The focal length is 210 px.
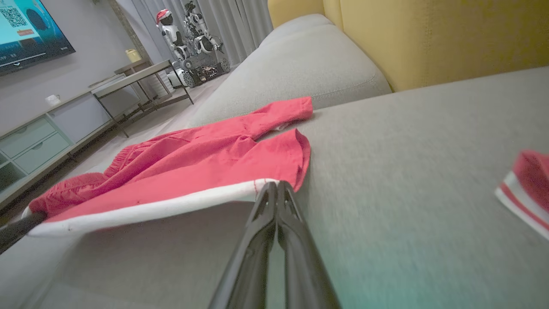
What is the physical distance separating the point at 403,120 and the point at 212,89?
267.2cm

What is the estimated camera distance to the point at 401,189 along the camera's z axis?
0.503 ft

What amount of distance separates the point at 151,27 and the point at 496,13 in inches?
169.57

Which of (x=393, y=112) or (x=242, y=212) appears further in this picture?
(x=393, y=112)

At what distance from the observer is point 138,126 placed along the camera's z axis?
7.227ft

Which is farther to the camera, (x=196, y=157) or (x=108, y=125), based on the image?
(x=108, y=125)

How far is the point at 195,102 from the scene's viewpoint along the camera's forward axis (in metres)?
2.28

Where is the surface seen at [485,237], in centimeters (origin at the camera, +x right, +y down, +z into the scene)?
(11.8, 3.7, 11.3)

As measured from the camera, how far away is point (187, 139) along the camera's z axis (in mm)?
298

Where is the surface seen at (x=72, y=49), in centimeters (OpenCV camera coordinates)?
(-218.7, -131.9, 216.3)

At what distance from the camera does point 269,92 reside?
1.772 ft

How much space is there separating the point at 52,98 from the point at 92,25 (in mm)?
1325

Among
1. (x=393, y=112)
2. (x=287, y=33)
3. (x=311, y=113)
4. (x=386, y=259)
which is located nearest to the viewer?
(x=386, y=259)

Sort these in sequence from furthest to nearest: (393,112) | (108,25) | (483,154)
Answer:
1. (108,25)
2. (393,112)
3. (483,154)

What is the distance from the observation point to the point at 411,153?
17.8cm

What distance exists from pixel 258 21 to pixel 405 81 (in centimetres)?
343.4

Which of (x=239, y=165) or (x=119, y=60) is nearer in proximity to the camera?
(x=239, y=165)

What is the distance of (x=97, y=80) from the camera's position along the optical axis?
245.7cm

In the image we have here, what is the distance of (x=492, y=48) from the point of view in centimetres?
33.1

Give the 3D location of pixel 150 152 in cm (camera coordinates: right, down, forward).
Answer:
(-16.2, -2.5, 27.3)

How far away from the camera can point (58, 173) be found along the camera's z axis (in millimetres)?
1866

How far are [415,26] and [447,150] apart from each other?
1.091 ft

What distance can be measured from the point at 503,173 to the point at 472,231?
5.7cm
